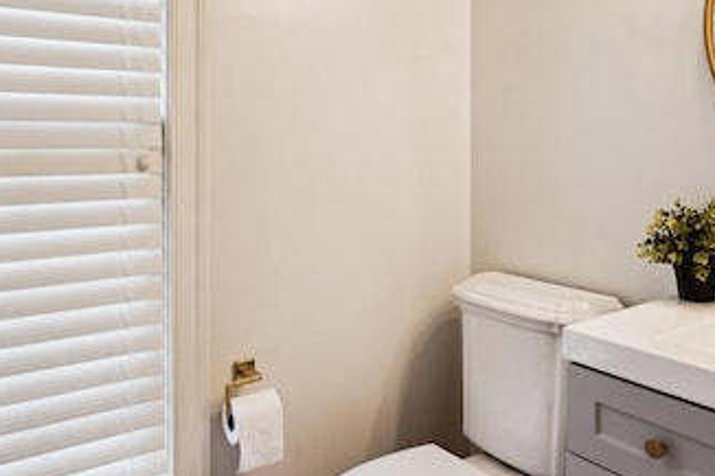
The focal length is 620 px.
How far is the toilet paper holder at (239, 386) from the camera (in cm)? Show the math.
Opposite edges: (257, 366), (223, 415)
Real size: about 14.7 cm
Apparent size = sqrt((257 - 223)^2 + (415 - 366)^2) = 60 px
Distance from the camera = focal length * real size / apparent size = 620 * 14.7 / 60 = 151.9 cm
